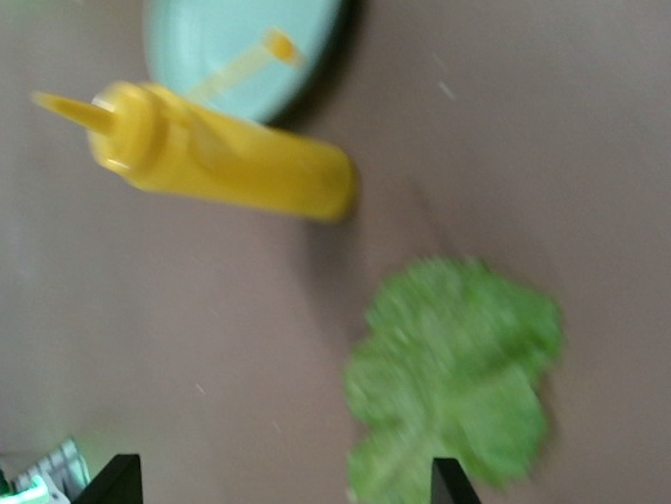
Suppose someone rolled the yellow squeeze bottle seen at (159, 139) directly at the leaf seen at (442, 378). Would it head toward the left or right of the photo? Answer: right
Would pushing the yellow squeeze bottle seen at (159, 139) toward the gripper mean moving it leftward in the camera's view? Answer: no
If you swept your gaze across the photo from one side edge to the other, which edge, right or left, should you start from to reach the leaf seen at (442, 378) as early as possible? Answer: right
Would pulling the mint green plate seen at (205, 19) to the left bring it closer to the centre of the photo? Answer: no
